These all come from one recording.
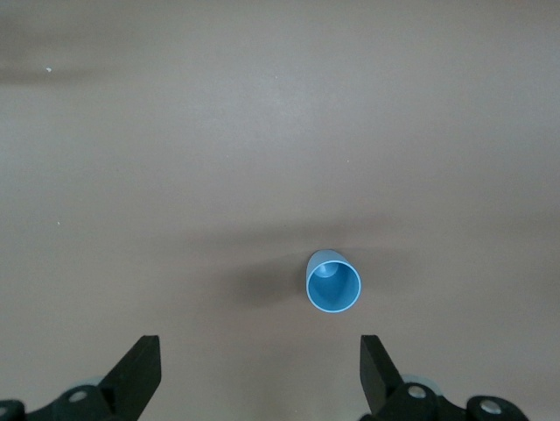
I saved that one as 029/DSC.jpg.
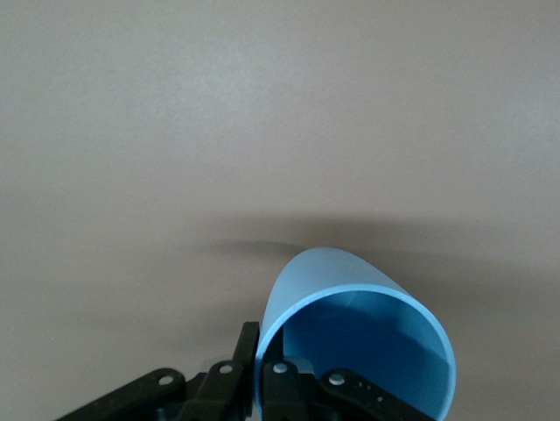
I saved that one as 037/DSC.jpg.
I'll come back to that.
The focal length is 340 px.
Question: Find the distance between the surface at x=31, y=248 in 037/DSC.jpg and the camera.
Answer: around 25.0 centimeters

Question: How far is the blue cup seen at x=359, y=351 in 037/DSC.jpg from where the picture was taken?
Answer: around 18.6 centimeters

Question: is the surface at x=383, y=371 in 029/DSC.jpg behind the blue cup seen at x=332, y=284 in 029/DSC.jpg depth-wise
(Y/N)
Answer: N

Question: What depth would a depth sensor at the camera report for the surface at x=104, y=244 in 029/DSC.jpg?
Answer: around 57.8 centimeters

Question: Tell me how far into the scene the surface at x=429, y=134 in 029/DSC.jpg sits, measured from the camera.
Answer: around 54.2 centimeters

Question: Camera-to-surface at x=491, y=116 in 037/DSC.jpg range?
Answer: around 22.9 centimeters

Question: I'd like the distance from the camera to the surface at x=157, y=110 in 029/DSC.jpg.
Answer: around 53.5 centimeters

